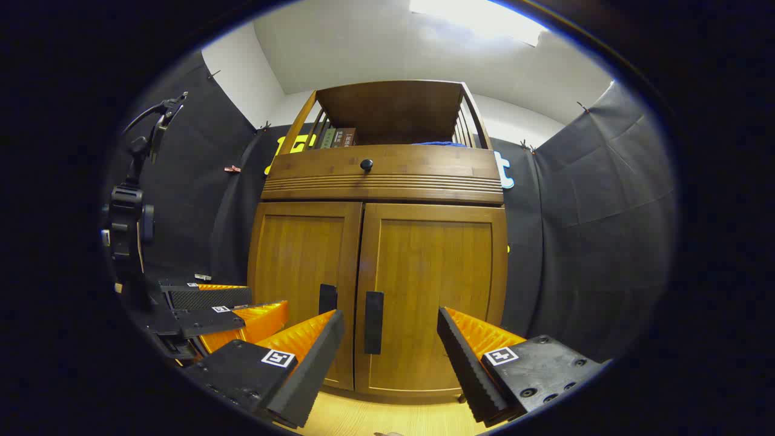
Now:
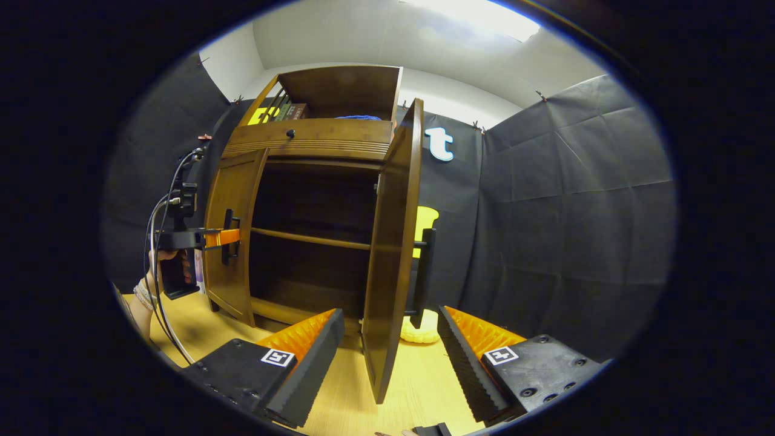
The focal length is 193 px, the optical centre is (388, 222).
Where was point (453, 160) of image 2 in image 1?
[514, 186]
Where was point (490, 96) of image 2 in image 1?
[524, 111]
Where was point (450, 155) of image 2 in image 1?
[511, 181]
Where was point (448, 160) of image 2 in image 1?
[511, 187]
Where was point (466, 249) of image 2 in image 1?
[535, 279]
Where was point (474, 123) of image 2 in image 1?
[522, 143]
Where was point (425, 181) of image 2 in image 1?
hidden
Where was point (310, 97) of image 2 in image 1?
[356, 120]
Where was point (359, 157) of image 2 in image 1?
[470, 198]
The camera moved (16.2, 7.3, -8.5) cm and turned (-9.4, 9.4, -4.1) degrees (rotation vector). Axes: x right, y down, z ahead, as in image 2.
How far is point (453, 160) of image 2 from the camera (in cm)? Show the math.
Same point in image 1: (514, 186)
Lens distortion: too large to triangulate
Depth ≈ 92.3 cm
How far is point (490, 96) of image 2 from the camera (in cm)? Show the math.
Same point in image 1: (524, 111)
Lens distortion: too large to triangulate
Depth ≈ 111.0 cm
